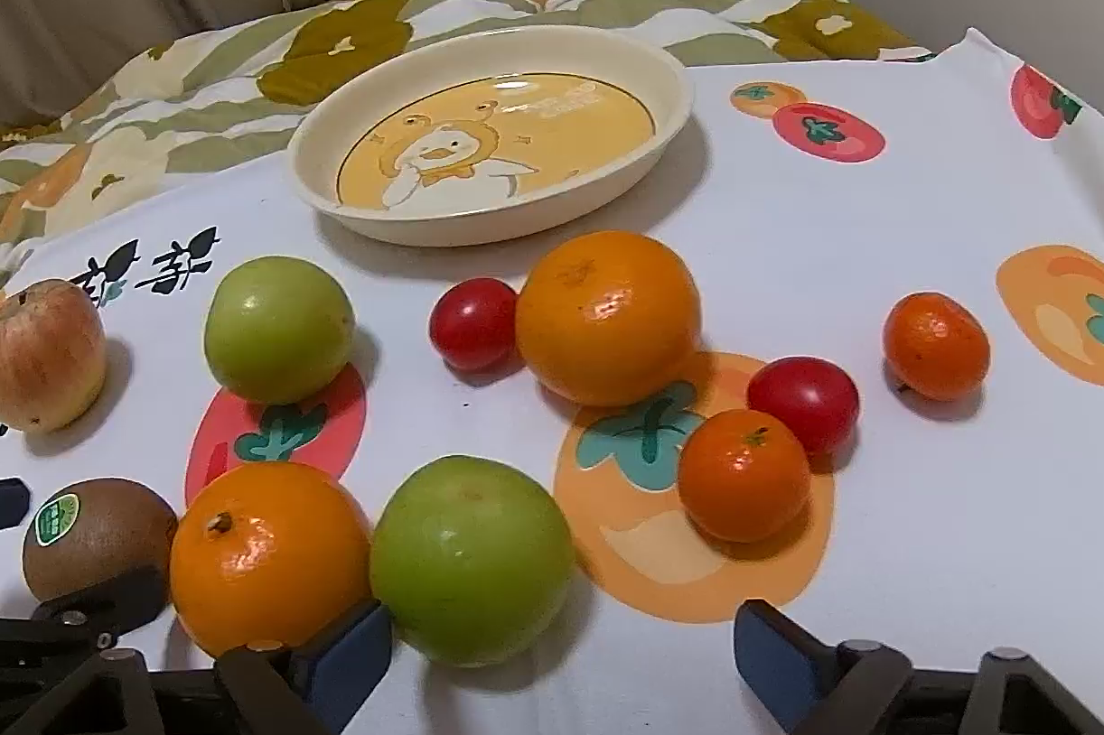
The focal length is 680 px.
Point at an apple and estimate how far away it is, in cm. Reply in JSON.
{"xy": [474, 557], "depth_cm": 15.1}
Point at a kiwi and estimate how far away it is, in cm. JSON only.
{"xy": [98, 528], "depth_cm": 17.9}
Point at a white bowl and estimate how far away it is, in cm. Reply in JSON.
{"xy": [575, 60], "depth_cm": 33.7}
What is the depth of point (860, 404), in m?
0.189
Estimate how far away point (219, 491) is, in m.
0.165
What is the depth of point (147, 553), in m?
0.188
